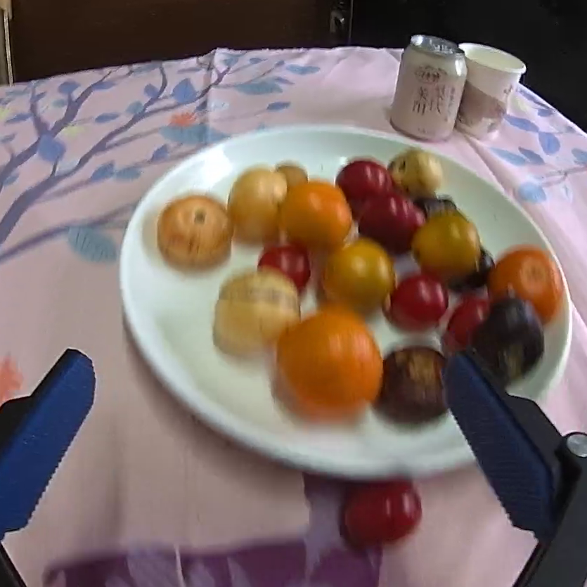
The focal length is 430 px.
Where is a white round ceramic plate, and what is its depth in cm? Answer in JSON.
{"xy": [167, 306], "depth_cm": 21.8}
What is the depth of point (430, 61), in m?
0.345
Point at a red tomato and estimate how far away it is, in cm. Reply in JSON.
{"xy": [382, 512], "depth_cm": 13.4}
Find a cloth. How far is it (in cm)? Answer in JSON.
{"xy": [178, 557], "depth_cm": 13.8}
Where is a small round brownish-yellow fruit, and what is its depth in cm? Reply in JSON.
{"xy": [195, 226], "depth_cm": 23.5}
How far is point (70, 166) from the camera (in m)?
0.336
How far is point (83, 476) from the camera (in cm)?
16.0
